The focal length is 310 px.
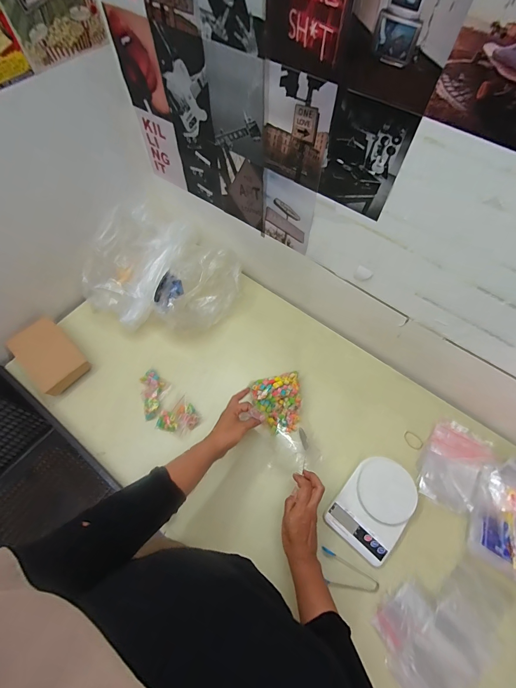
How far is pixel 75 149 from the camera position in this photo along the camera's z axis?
0.69 metres

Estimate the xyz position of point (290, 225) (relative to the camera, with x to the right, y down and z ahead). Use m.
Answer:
(0.069, -0.252, 0.653)

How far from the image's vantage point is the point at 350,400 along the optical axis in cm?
76.1

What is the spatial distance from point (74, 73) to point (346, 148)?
54.1cm

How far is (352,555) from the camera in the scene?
0.59m

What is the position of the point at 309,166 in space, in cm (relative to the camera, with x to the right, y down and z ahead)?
(8.6, -29.9, 51.9)

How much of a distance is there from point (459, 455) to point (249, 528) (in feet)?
1.53

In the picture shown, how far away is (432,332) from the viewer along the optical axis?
62.4cm

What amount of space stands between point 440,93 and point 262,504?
0.69m

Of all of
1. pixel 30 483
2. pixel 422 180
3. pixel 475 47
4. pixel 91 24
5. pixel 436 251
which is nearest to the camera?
pixel 475 47

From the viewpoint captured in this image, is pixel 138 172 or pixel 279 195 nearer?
pixel 279 195

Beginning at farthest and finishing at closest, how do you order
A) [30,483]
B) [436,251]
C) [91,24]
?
1. [30,483]
2. [91,24]
3. [436,251]

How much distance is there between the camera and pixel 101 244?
0.82m

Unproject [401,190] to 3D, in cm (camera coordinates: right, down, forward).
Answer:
(21.1, -22.5, 45.3)

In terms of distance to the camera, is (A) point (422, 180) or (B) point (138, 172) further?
(B) point (138, 172)

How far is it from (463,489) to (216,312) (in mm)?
680

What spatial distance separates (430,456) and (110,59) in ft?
3.42

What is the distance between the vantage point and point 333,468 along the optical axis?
665 millimetres

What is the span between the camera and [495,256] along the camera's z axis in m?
0.43

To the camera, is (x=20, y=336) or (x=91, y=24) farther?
(x=20, y=336)

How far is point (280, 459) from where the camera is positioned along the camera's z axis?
65.9 cm

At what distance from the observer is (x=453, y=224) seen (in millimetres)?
445

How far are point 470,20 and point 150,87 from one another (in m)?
0.56
